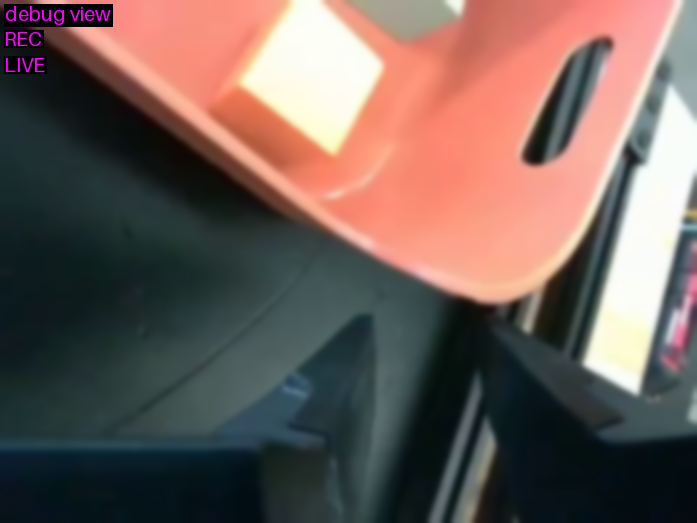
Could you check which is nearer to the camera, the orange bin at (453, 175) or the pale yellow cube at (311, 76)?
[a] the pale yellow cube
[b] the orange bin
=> [a] the pale yellow cube
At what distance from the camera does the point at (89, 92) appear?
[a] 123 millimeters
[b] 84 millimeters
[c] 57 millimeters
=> [a] 123 millimeters
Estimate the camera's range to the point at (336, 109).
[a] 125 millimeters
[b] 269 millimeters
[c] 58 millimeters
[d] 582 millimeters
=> [a] 125 millimeters
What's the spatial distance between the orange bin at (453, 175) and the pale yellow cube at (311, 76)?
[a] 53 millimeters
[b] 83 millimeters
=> [a] 53 millimeters
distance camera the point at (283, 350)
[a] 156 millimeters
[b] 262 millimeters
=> [a] 156 millimeters
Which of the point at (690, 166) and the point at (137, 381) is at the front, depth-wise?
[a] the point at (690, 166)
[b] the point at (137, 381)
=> [b] the point at (137, 381)
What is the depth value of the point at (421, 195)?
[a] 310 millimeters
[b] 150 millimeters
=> [b] 150 millimeters
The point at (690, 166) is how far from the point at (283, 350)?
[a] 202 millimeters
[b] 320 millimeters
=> [b] 320 millimeters
